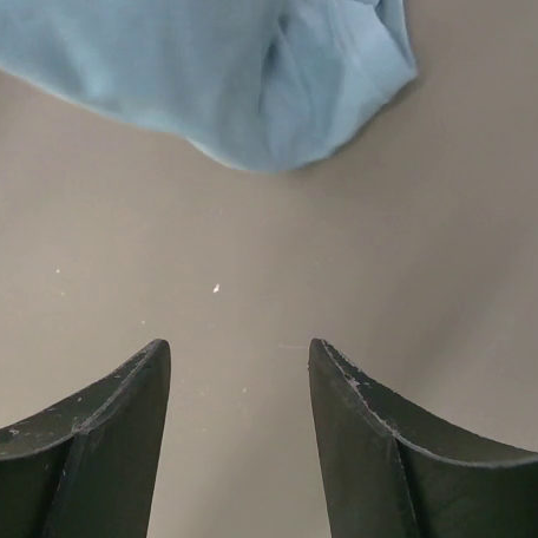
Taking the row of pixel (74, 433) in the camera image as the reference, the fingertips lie above it.
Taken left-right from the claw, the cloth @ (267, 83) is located 1.6 centimeters right.
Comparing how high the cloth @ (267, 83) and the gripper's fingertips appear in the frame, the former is higher.
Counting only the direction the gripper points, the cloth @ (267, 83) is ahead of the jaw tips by 21.7 centimeters.
